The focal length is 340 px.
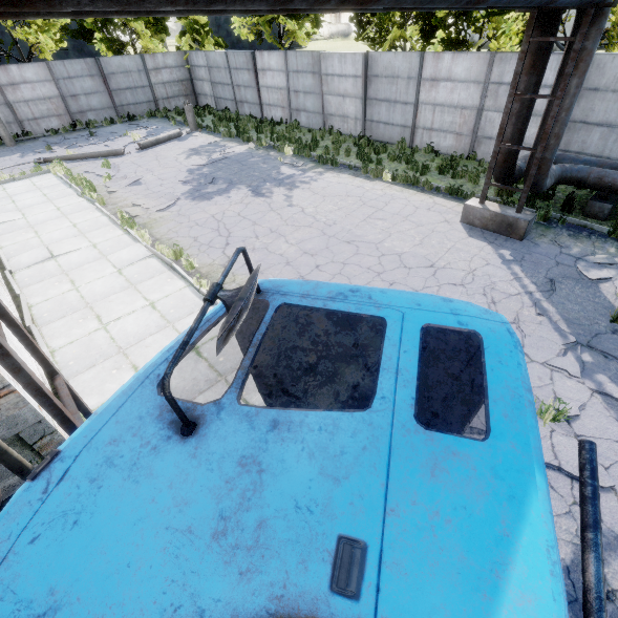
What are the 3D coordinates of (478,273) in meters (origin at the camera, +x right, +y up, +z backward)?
(4.04, 0.86, -7.82)

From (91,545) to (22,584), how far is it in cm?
26

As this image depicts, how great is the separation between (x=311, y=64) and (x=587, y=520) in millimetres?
21081

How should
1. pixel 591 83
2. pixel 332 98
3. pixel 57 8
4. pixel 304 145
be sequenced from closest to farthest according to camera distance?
pixel 57 8
pixel 591 83
pixel 304 145
pixel 332 98

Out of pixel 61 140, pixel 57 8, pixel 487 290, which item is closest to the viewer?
pixel 57 8

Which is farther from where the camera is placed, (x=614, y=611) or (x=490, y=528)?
(x=614, y=611)

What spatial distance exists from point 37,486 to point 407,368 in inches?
73.3

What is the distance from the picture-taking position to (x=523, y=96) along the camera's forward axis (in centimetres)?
743

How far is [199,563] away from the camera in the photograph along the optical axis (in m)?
1.36

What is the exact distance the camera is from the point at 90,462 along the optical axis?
1665 mm

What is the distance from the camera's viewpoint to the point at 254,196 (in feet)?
39.9

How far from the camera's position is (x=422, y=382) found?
3126 millimetres

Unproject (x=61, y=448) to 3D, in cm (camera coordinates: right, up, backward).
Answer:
(-123, -69, -173)

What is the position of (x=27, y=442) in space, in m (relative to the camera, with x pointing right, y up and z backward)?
(-3.63, -1.71, -4.51)

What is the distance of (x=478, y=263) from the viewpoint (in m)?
8.12

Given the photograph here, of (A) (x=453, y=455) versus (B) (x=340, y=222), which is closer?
(A) (x=453, y=455)

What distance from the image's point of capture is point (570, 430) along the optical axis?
4.79m

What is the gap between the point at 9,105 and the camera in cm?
2025

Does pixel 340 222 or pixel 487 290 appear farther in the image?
pixel 340 222

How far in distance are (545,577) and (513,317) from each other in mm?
6369

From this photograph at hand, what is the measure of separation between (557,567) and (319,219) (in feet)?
32.7

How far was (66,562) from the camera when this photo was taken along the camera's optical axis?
4.65ft

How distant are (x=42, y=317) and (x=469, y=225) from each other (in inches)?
435
